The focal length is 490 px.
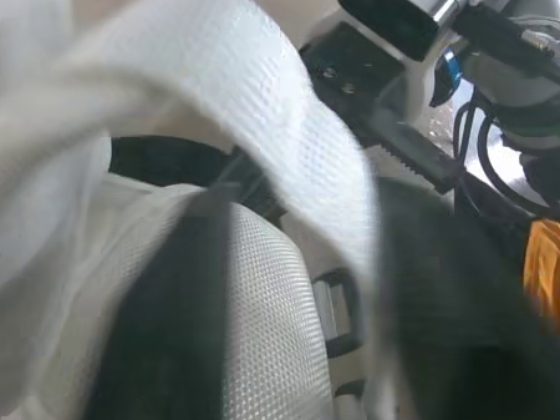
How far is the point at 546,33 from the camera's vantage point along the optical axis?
0.236 metres

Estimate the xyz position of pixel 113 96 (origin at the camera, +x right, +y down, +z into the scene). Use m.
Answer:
(-0.022, -0.015, 0.062)

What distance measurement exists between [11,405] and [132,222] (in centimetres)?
4.2

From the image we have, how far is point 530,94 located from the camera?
27.8 centimetres

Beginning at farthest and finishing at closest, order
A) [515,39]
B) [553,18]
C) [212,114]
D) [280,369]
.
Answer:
[553,18], [515,39], [280,369], [212,114]

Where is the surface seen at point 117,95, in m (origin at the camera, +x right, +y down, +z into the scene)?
(-0.021, -0.015, 0.062)

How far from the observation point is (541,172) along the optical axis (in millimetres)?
330

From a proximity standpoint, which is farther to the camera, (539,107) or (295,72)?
(539,107)

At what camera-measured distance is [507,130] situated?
0.307 m

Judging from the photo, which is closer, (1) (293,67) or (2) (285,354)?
(1) (293,67)

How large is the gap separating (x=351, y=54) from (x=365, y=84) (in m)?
0.013

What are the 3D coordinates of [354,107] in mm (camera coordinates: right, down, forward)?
(28, -40, 188)

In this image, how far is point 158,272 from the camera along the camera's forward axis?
0.068 meters

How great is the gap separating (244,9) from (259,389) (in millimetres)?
60

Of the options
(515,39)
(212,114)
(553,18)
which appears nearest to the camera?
(212,114)

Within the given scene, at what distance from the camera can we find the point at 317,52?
7.50 inches

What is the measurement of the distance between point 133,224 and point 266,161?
0.056m

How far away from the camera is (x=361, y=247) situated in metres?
0.071

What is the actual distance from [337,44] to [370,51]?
0.51 inches

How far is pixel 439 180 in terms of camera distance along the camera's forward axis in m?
0.197

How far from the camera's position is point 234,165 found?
0.178 meters

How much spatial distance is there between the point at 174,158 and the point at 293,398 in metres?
0.111
